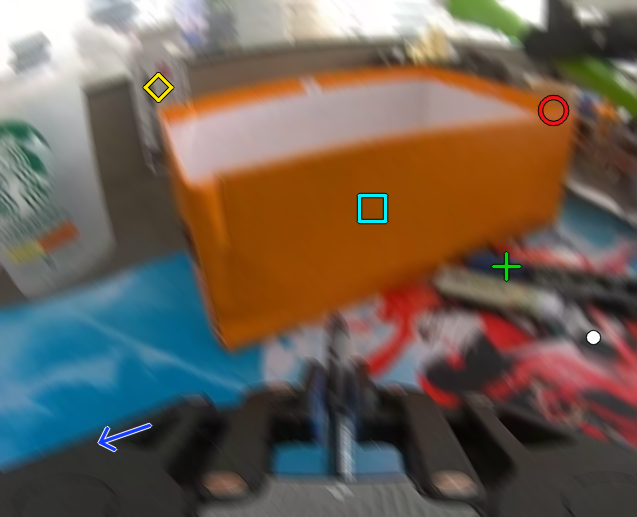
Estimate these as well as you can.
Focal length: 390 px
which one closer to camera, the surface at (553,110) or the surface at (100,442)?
the surface at (100,442)
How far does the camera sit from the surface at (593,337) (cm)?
about 19.6 centimeters
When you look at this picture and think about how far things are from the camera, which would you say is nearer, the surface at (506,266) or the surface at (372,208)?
the surface at (372,208)
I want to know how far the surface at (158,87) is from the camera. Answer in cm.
about 39.5 centimeters
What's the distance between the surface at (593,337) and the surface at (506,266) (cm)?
about 7.6 centimeters
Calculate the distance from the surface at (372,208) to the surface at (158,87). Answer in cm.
about 33.5 centimeters
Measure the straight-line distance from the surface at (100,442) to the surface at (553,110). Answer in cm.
about 34.6 centimeters
